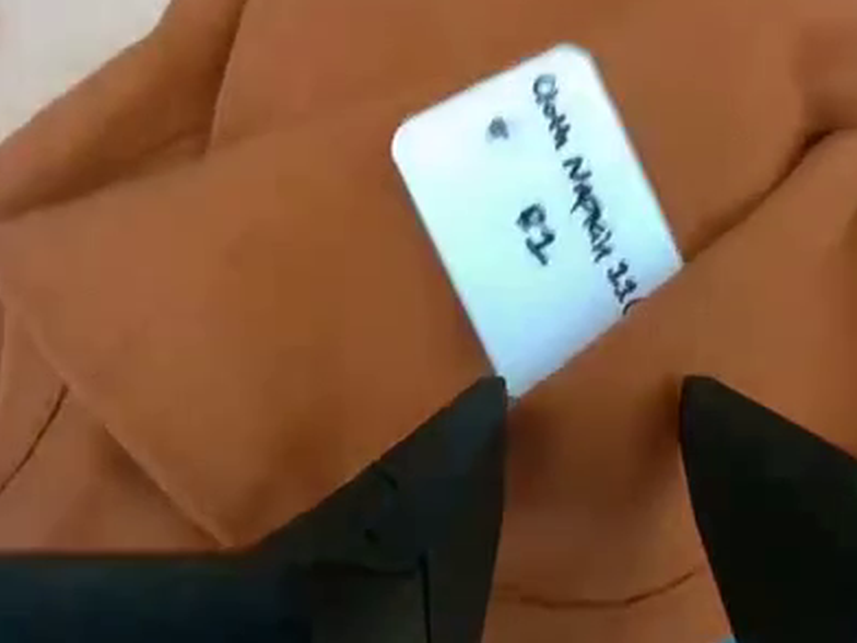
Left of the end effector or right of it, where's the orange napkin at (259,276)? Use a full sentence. To bring the tool in line with the orange napkin at (259,276), nudge it left.
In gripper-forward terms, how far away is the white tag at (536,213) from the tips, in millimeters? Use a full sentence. Along the gripper's pointing direction, the white tag at (536,213) lies ahead of the fingertips by 17 millimeters.
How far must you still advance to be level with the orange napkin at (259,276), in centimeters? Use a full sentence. Projected onto the approach axis, the distance from the fingertips to the orange napkin at (259,276) comes to 1.3 centimeters.
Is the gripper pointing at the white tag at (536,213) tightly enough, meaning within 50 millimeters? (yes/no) Yes
